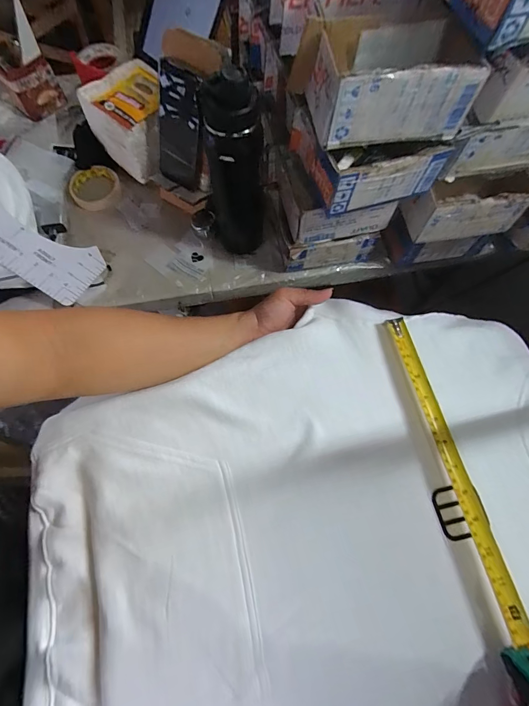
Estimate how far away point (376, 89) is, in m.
0.341
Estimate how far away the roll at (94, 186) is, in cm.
66.6
